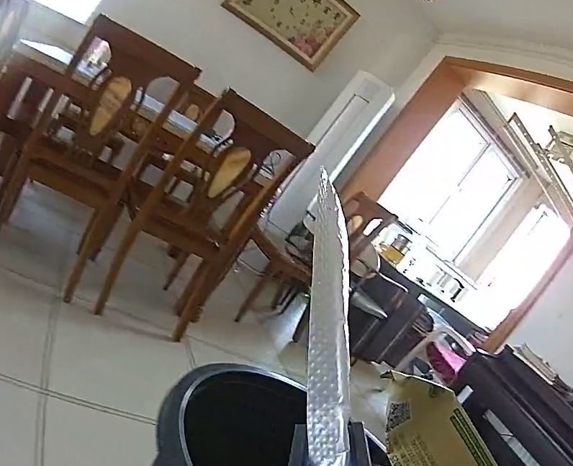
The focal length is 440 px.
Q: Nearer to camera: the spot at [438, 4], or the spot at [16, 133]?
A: spot at [16, 133]
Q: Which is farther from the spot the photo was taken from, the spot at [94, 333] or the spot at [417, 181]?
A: spot at [417, 181]
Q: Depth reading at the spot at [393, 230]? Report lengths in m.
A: 3.25
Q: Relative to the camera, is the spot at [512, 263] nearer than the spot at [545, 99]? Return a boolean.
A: False
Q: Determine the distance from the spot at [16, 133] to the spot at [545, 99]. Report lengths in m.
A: 3.13
